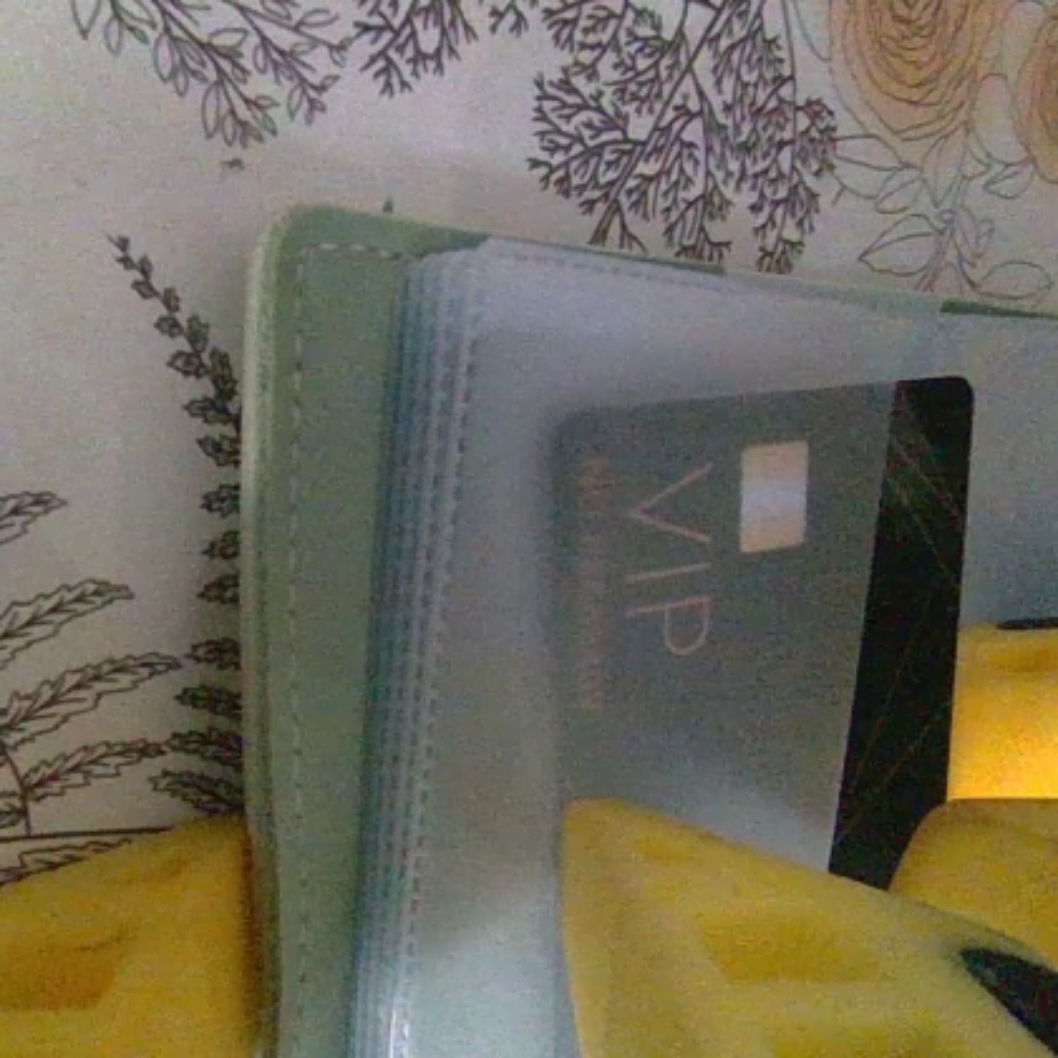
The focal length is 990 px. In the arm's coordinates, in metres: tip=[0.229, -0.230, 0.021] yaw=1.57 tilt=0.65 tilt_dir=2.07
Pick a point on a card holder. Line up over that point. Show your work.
Card holder: pixel (321, 648)
Where the gripper would land: (410, 854)
Offset right in the image ≈ -0.007 m
Offset up in the image ≈ 0.022 m
Image right, in the arm's axes = (cos(yaw), sin(yaw)) = (cos(1.57), sin(1.57)) = (0.001, 1.000)
Image up, in the arm's axes = (-sin(yaw), cos(yaw)) = (-1.000, 0.001)
Move = offset right × image right + offset up × image up = -0.007 × (0.001, 1.000) + 0.022 × (-1.000, 0.001) = (-0.022, -0.007) m
Target = tip + move = (0.229, -0.230) + (-0.022, -0.007) = (0.207, -0.237) m
Distance to move = √((-0.022)² + (-0.007)²) = 0.023 m
Already lined up (within 0.02 m)? 0.023 ≥ 0.02, so no
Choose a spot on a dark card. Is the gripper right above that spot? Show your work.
Dark card: pixel (900, 620)
Where the gripper would land: (410, 854)
Offset right in the image ≈ 0.063 m
Offset up in the image ≈ 0.015 m
Image right, in the arm's axes = (cos(yaw), sin(yaw)) = (cos(1.57), sin(1.57)) = (0.001, 1.000)
Image up, in the arm's axes = (-sin(yaw), cos(yaw)) = (-1.000, 0.001)
Move = offset right × image right + offset up × image up = 0.063 × (0.001, 1.000) + 0.015 × (-1.000, 0.001) = (-0.015, 0.063) m
Target = tip + move = (0.229, -0.230) + (-0.015, 0.063) = (0.214, -0.167) m
Distance to move = √((-0.015)² + 0.063²) = 0.065 m
Lined up (within 0.02 m)? 0.065 ≥ 0.02, so no
